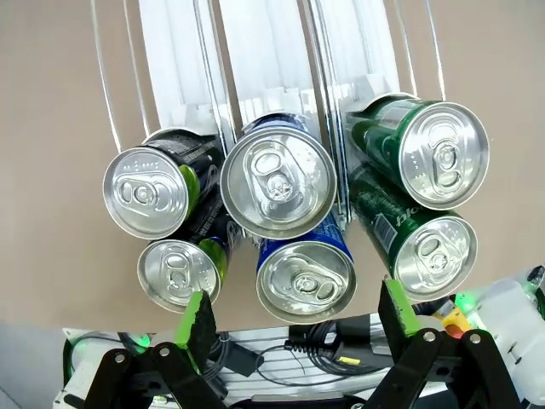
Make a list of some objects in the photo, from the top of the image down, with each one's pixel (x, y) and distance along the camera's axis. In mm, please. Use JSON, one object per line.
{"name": "green soda can", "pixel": [438, 152], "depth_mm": 124}
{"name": "blue soda can", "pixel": [278, 182], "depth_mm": 134}
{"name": "green soda can", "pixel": [430, 252], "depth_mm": 142}
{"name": "green soda can", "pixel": [196, 257], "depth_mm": 170}
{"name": "blue soda can", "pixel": [310, 278], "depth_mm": 149}

